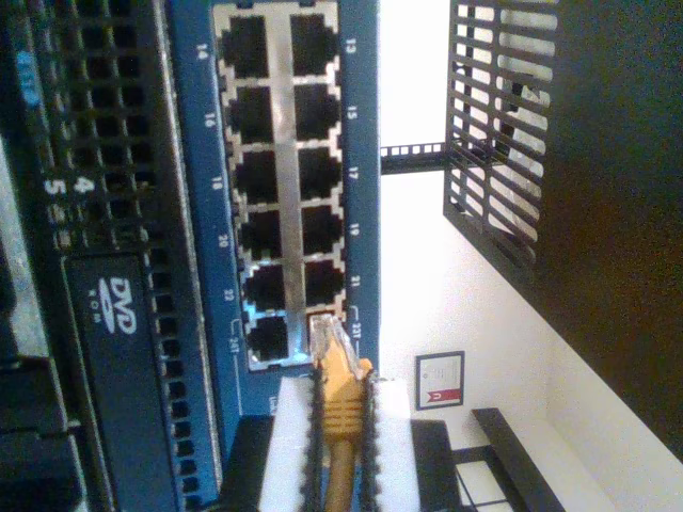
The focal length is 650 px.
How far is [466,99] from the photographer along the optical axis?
52.7 cm

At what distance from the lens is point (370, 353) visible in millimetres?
171

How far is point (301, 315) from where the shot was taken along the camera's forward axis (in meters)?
0.163

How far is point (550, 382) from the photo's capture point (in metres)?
3.620

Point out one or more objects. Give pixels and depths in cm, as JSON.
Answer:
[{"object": "switch", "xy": [193, 161], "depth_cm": 14.2}]

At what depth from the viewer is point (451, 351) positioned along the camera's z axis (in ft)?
11.142

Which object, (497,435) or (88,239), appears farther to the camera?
(497,435)

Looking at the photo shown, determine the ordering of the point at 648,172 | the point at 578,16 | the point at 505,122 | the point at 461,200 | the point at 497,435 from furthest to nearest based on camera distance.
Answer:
the point at 497,435 > the point at 461,200 > the point at 505,122 > the point at 578,16 > the point at 648,172

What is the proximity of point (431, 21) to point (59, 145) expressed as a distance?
68.43 inches

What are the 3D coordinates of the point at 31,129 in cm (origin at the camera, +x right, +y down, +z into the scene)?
(-5.9, -2.3, 12.3)

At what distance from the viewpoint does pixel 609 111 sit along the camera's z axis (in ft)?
1.060

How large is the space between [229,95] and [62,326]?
0.201 ft

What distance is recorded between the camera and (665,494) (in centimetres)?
270.8

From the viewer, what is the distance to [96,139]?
0.418 feet

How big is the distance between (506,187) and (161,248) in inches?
14.24

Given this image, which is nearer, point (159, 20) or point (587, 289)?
point (159, 20)

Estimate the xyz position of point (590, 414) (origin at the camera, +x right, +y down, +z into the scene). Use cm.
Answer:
(119.5, 79.6, 324.4)

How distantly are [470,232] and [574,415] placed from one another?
3.183 meters
